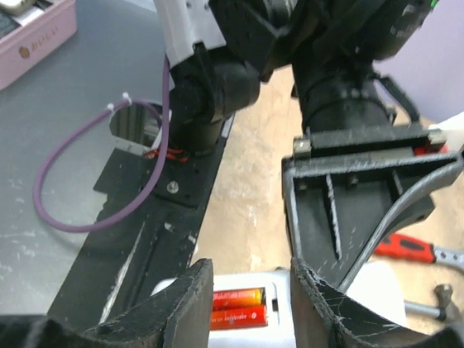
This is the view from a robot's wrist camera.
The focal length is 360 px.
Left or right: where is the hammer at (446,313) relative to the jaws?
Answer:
Right.
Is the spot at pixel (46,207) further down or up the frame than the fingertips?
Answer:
Up.
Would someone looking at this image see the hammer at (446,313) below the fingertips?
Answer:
Yes.
